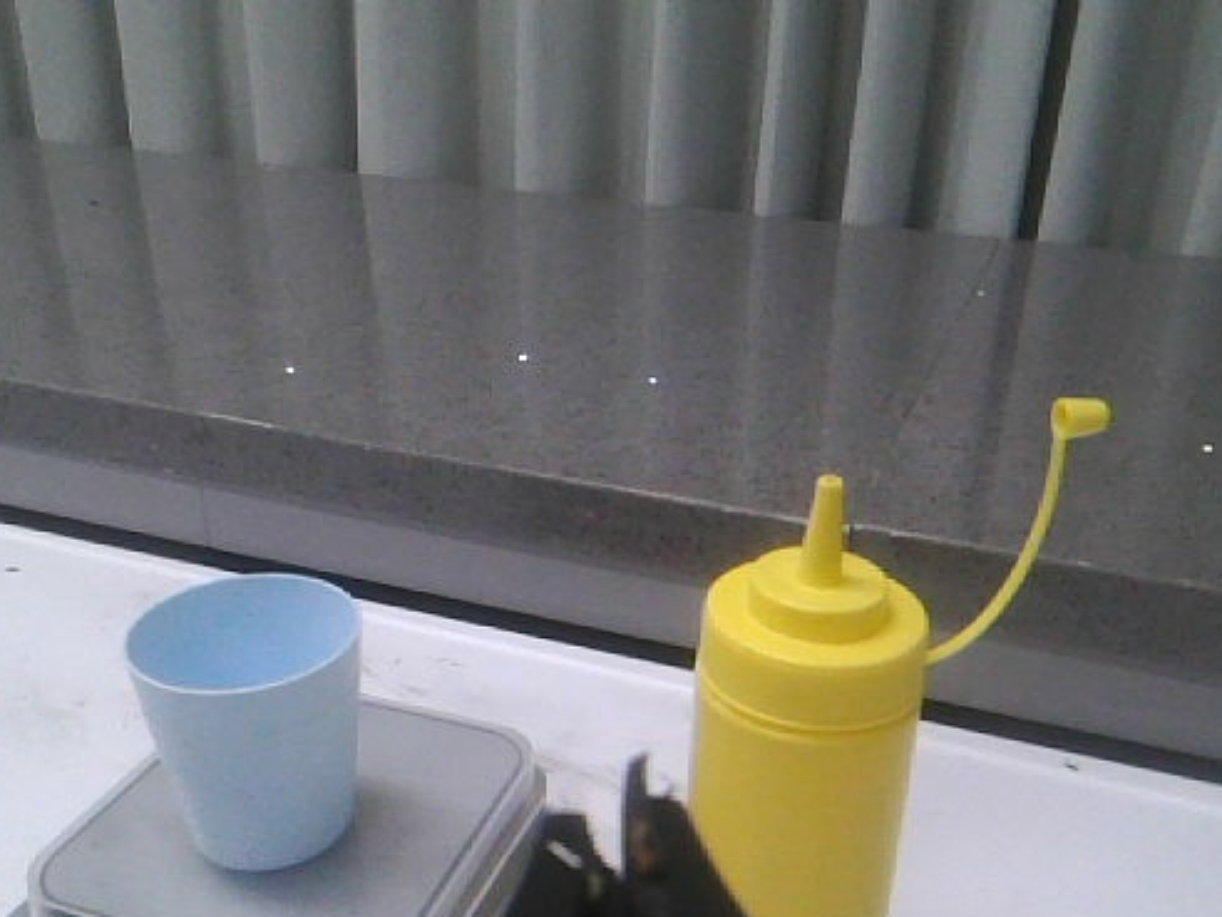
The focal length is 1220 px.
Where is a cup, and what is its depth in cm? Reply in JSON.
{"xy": [239, 659], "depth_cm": 42.7}
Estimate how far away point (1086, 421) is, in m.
0.320
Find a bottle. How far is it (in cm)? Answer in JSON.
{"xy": [813, 657], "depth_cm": 30.9}
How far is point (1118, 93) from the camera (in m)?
0.989
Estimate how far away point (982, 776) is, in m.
0.535
